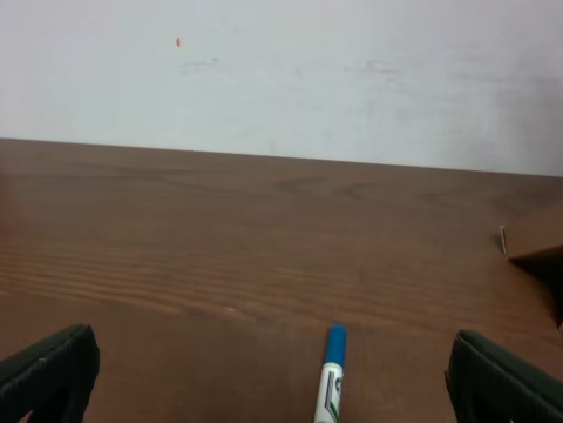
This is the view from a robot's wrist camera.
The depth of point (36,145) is 634 millimeters.
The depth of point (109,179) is 540 millimeters.
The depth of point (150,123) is 624 millimeters.
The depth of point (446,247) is 431 millimeters.
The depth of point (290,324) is 324 millimeters.
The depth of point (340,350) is 290 millimeters.
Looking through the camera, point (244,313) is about 334 millimeters away.
